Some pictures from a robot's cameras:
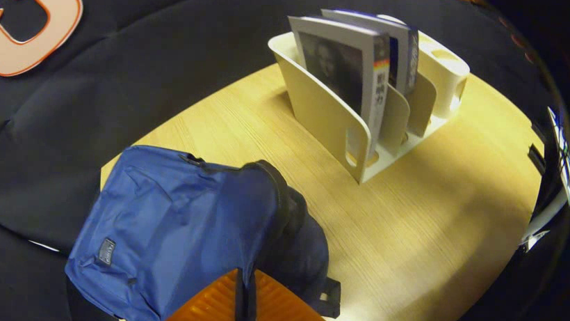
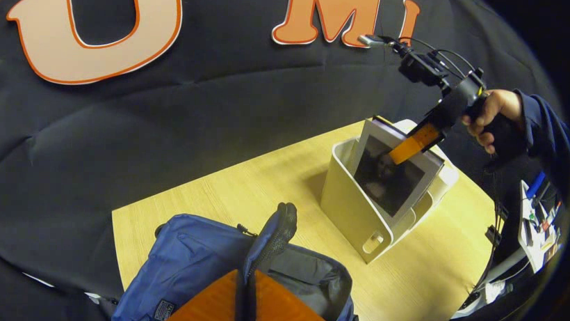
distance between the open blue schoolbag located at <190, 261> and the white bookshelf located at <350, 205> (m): 0.351
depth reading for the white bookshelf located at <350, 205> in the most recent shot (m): 0.466
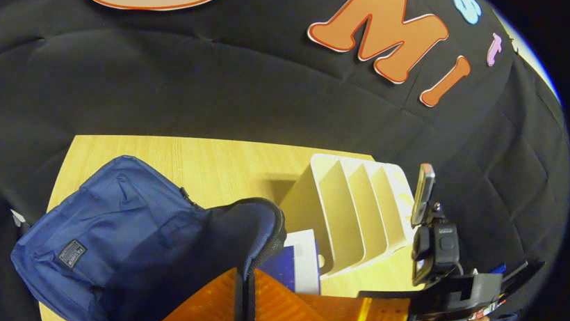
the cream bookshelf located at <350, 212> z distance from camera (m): 0.419
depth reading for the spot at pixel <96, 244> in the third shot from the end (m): 0.249
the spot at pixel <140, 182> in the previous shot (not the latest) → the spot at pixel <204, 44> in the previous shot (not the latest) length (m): 0.412
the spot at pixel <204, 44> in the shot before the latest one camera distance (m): 0.327
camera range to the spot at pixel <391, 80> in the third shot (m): 0.559
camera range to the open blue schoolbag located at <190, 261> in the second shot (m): 0.333
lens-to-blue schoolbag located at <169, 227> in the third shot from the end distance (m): 0.277
